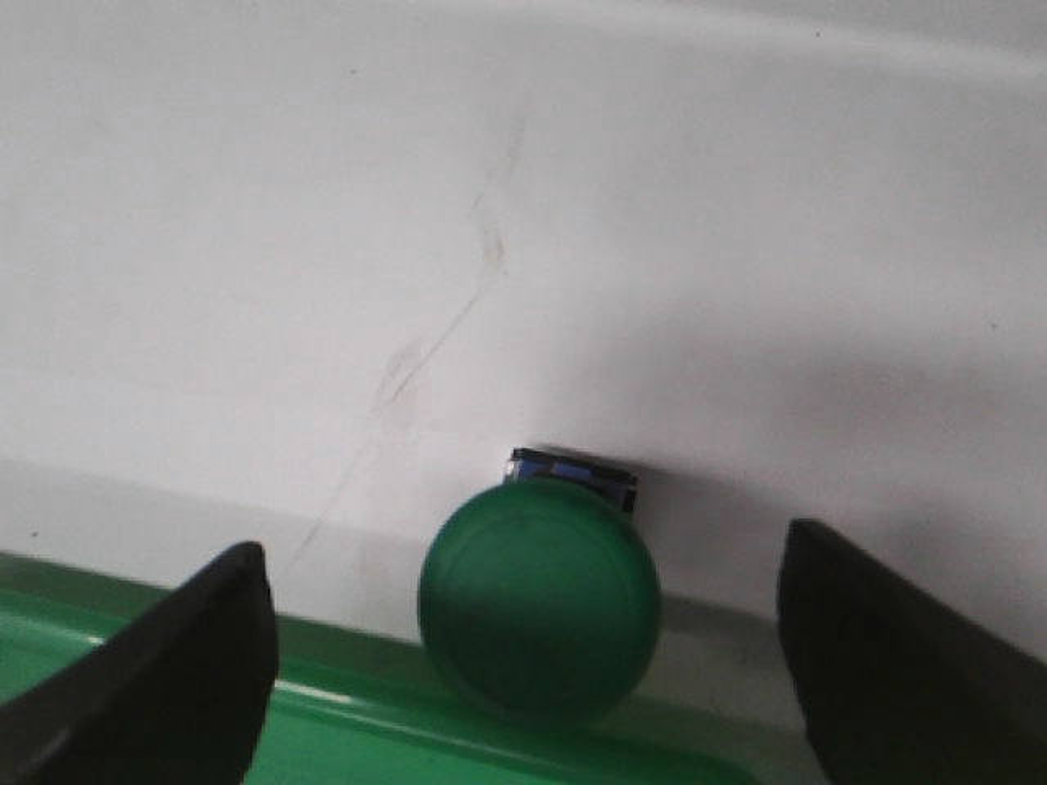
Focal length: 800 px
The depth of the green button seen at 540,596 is 13 centimeters.
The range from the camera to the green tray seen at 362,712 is 18 centimeters.
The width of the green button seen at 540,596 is 4 centimeters.
